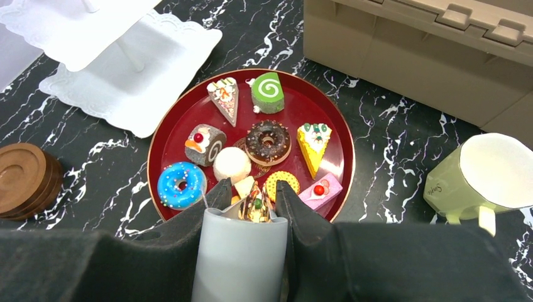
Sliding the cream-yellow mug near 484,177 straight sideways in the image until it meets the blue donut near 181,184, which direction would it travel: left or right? Left.
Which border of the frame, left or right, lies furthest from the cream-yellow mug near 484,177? Left.
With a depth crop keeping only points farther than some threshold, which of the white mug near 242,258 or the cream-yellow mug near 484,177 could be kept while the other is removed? The cream-yellow mug.
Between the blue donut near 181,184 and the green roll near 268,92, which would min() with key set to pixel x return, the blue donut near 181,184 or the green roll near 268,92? The blue donut.
